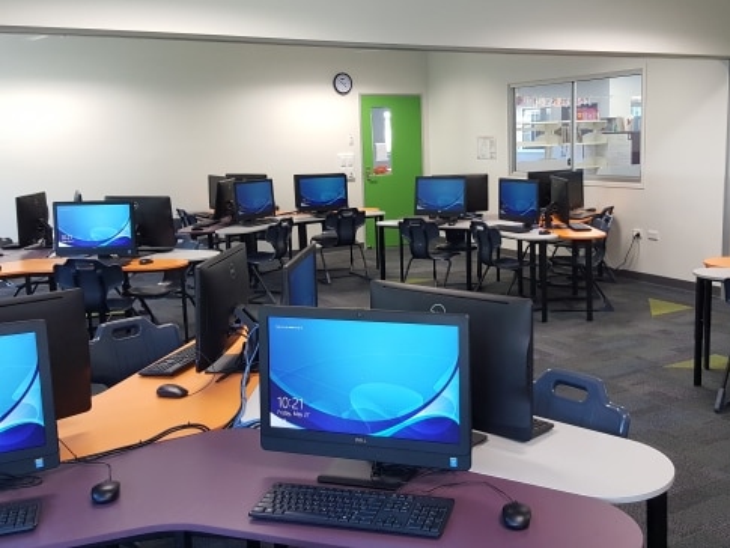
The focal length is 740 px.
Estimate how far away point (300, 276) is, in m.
2.723
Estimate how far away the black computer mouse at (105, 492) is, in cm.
186.3
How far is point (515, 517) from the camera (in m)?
1.697
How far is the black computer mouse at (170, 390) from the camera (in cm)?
265.0
